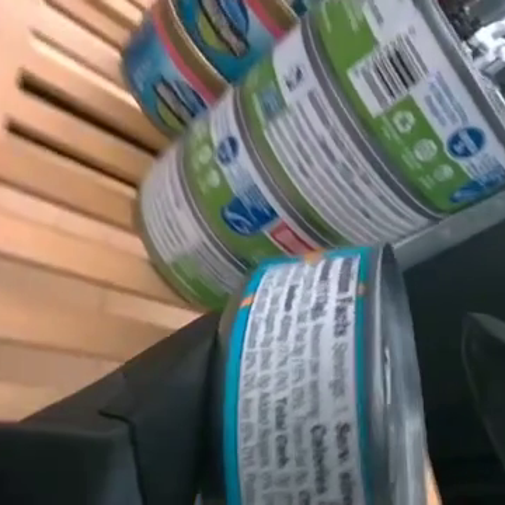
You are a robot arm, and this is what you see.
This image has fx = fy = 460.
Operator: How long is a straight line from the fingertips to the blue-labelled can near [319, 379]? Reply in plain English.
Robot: The gap between the jaw tips and the blue-labelled can near [319, 379] is about 1.2 inches.
